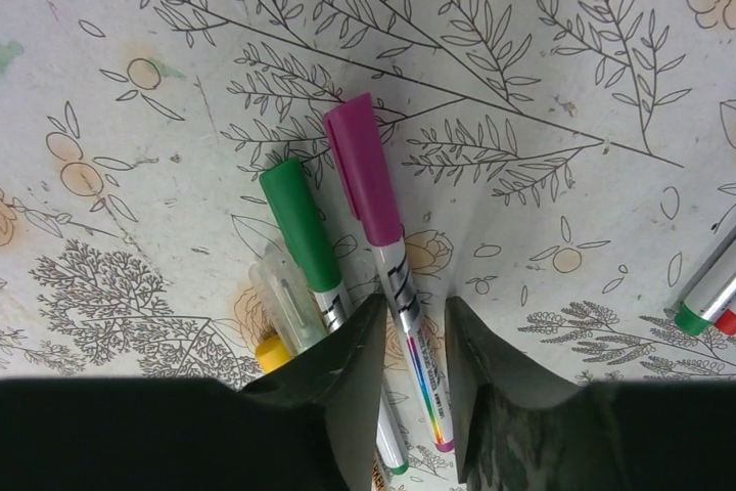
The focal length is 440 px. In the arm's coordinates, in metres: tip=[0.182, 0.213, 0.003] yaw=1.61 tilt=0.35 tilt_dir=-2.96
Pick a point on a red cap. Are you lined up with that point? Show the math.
Red cap: at (730, 322)
Spot straight below the gripper: (414, 304)
Offset right in the image ≈ 0.100 m
Offset up in the image ≈ 0.000 m
Image right, in the arm's axes = (cos(yaw), sin(yaw)) = (cos(1.61), sin(1.61)) = (-0.039, 0.999)
Image up, in the arm's axes = (-sin(yaw), cos(yaw)) = (-0.999, -0.039)
Move = offset right · image right + offset up · image up = 0.100 · (-0.039, 0.999) + 0.000 · (-0.999, -0.039) = (-0.004, 0.100) m
New position = tip + move = (0.182, 0.213) + (-0.004, 0.100) = (0.178, 0.313) m
Distance to move = √((-0.004)² + 0.100²) = 0.100 m
Lined up (within 0.02 m)? 0.100 ≥ 0.02, so no
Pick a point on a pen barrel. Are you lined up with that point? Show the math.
Pen barrel: at (396, 278)
Spot straight below the gripper: (414, 304)
Offset right in the image ≈ -0.005 m
Offset up in the image ≈ 0.014 m
Image right, in the arm's axes = (cos(yaw), sin(yaw)) = (cos(1.61), sin(1.61)) = (-0.039, 0.999)
Image up, in the arm's axes = (-sin(yaw), cos(yaw)) = (-0.999, -0.039)
Move = offset right · image right + offset up · image up = -0.005 · (-0.039, 0.999) + 0.014 · (-0.999, -0.039) = (-0.014, -0.006) m
New position = tip + move = (0.182, 0.213) + (-0.014, -0.006) = (0.168, 0.207) m
Distance to move = √((-0.014)² + (-0.006)²) = 0.015 m
Lined up (within 0.02 m)? 0.015 < 0.02, so yes
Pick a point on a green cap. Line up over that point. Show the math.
Green cap: at (281, 179)
Spot straight below the gripper: (414, 304)
Offset right in the image ≈ -0.034 m
Offset up in the image ≈ 0.048 m
Image right, in the arm's axes = (cos(yaw), sin(yaw)) = (cos(1.61), sin(1.61)) = (-0.039, 0.999)
Image up, in the arm's axes = (-sin(yaw), cos(yaw)) = (-0.999, -0.039)
Move = offset right · image right + offset up · image up = -0.034 · (-0.039, 0.999) + 0.048 · (-0.999, -0.039) = (-0.047, -0.036) m
New position = tip + move = (0.182, 0.213) + (-0.047, -0.036) = (0.135, 0.177) m
Distance to move = √((-0.047)² + (-0.036)²) = 0.059 m
Lined up before moving (within 0.02 m)? 0.059 ≥ 0.02, so no
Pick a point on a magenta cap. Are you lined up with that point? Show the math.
Magenta cap: at (351, 120)
Spot straight below the gripper: (414, 304)
Offset right in the image ≈ -0.015 m
Offset up in the image ≈ 0.064 m
Image right, in the arm's axes = (cos(yaw), sin(yaw)) = (cos(1.61), sin(1.61)) = (-0.039, 0.999)
Image up, in the arm's axes = (-sin(yaw), cos(yaw)) = (-0.999, -0.039)
Move = offset right · image right + offset up · image up = -0.015 · (-0.039, 0.999) + 0.064 · (-0.999, -0.039) = (-0.063, -0.017) m
New position = tip + move = (0.182, 0.213) + (-0.063, -0.017) = (0.119, 0.196) m
Distance to move = √((-0.063)² + (-0.017)²) = 0.065 m
Lined up (within 0.02 m)? 0.065 ≥ 0.02, so no
